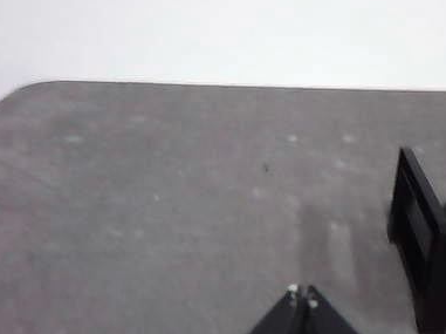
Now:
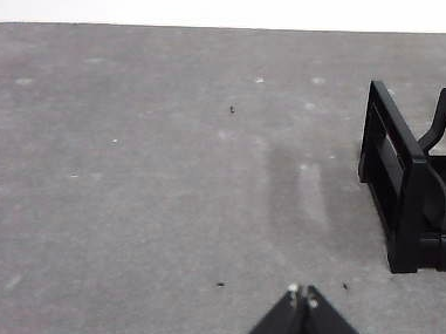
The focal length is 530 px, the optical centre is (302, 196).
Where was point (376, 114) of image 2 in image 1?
[404, 178]
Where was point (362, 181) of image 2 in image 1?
[391, 241]
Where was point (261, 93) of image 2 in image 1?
[294, 151]
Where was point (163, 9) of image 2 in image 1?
[203, 70]
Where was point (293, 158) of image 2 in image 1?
[324, 217]
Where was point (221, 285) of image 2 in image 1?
out of view
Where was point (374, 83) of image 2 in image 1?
[402, 148]
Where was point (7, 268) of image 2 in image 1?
[54, 323]
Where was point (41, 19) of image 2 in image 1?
[90, 78]
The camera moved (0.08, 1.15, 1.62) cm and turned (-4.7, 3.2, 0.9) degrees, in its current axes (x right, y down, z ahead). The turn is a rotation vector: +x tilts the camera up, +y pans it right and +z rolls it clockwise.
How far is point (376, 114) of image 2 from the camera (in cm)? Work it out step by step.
Same point in image 1: (404, 178)
Lens distortion: small
Corrected for the turn = (404, 178) rotated by (4.7, -3.2, -0.9) degrees = (373, 133)
Parallax in y = 133 − 114 = 19 px
Pixels from centre = 133 − 196 = -63 px
Depth = (focal length × move down − pixels from centre × move ahead) / parallax = (530 × 1.15 − (-63) × 1.62) / 19 = (609.5 − (-102.06)) / 19 = 711.56 / 19 = 37.5 cm
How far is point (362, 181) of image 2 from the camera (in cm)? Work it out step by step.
Same point in image 1: (391, 241)
Lens distortion: small
Corrected for the turn = (391, 241) rotated by (4.7, -3.2, -0.9) degrees = (361, 196)
Parallax in y = 196 − 181 = 15 px
Pixels from centre = 196 − 196 = 0 px
Depth = (focal length × move down − pixels from centre × move ahead) / parallax = (530 × 1.15 − 0 × 1.62) / 15 = (609.5 − 0) / 15 = 609.5 / 15 = 40.6 cm
